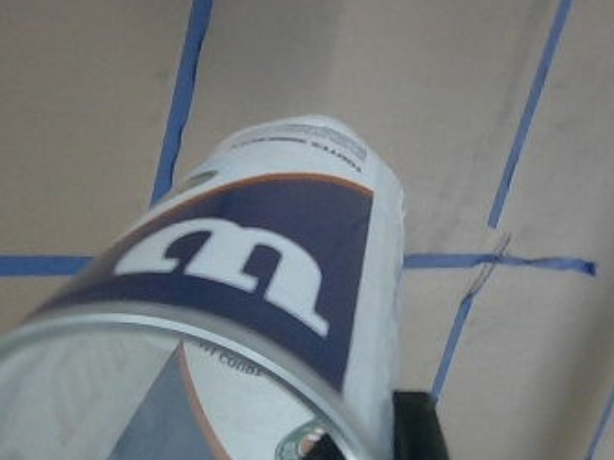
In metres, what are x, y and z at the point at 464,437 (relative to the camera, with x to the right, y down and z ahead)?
(0.118, 0.155, 0.640)

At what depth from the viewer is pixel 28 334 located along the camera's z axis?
14.0 centimetres

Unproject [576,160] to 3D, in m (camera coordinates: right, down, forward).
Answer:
(0.182, -0.047, 0.578)

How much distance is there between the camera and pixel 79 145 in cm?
37.0

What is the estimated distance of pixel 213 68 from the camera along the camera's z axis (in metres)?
0.392

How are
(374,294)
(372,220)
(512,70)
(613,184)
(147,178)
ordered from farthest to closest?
1. (613,184)
2. (512,70)
3. (147,178)
4. (372,220)
5. (374,294)

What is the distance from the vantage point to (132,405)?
0.199 meters

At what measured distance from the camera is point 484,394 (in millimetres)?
631

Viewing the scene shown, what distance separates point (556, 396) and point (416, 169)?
29.5cm

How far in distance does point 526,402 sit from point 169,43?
43.3 centimetres

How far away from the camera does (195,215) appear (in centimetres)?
17.0

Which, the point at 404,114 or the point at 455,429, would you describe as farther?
the point at 455,429

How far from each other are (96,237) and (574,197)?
0.347m

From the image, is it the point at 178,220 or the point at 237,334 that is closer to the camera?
the point at 237,334

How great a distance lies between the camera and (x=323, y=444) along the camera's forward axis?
0.140m

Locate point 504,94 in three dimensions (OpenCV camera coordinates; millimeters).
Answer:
(118, -81, 510)

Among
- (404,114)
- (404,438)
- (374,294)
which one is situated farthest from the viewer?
(404,114)

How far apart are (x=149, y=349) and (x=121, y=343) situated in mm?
13

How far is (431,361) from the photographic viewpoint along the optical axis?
0.578m

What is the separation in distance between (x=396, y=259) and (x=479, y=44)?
31.4 centimetres

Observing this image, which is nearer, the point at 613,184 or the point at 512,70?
the point at 512,70

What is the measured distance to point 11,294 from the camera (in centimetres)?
38.1

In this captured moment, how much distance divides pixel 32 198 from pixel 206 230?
0.229 m
